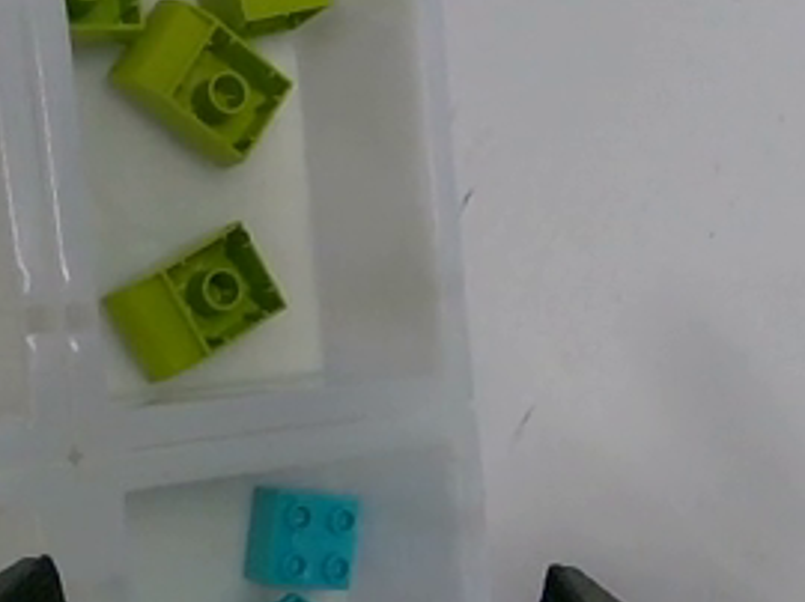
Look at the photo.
Looking at the picture, what's the actual width of the lime green brick at (198, 302)?
A) 0.03 m
B) 0.02 m
C) 0.05 m
D) 0.08 m
A)
How long is the lime green brick at (198, 302), as best you can tell?
A) 0.01 m
B) 0.05 m
C) 0.02 m
B)
